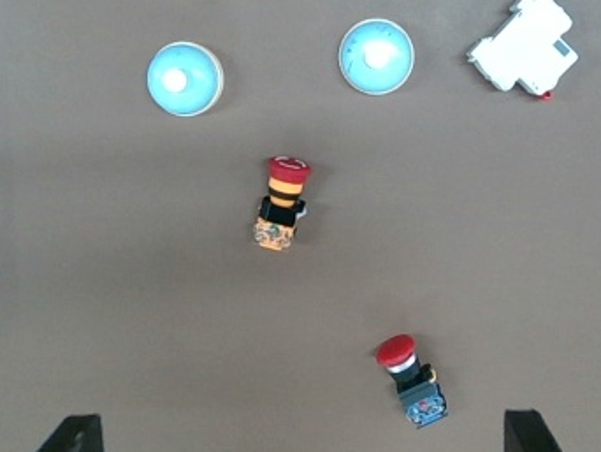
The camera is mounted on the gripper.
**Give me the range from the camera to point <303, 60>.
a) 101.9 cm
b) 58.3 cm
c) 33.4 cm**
b) 58.3 cm

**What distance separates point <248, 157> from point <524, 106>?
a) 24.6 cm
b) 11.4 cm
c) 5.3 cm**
a) 24.6 cm

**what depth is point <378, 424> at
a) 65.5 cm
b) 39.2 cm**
a) 65.5 cm

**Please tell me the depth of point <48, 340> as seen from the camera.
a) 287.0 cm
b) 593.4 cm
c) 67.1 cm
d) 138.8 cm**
c) 67.1 cm

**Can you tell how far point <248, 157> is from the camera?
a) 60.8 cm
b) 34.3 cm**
a) 60.8 cm

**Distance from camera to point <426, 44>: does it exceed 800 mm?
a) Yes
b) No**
b) No

